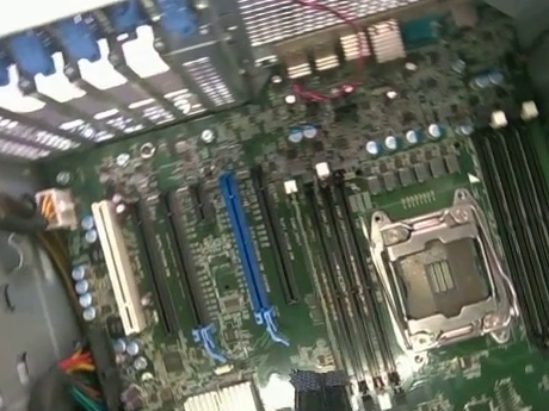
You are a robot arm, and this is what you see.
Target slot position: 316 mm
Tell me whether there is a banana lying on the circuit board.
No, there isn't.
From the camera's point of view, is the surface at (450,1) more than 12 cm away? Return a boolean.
True
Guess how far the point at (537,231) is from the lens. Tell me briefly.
Roughly 29.6 cm.
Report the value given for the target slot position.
The target slot position is 316 mm.
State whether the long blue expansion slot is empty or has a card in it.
The long blue slot is empty.
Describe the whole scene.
A green motherboard is mounted inside a metal computer case. It has a square metal processor socket on the right, several long black slots, one blue slot and one white slot. Blue clips line the case edge at the upper left, and some coloured wires are at the lower left.
